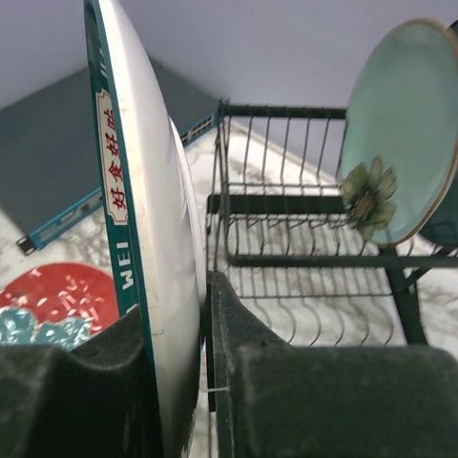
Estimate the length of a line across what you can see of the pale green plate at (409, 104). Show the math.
True span ≈ 18.8 cm
Edge pixels: (376, 242), (431, 20)
Apparent span = sqrt((431 - 376)^2 + (242 - 20)^2) = 229 px
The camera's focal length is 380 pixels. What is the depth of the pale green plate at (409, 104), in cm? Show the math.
Depth = focal length * true span / apparent span = 380 * 18.8 / 229 = 31.2 cm
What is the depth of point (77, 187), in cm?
61.8
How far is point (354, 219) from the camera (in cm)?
40.6
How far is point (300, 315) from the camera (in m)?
0.548
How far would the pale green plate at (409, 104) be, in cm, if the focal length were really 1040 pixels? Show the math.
Depth = focal length * true span / apparent span = 1040 * 18.8 / 229 = 85.4 cm
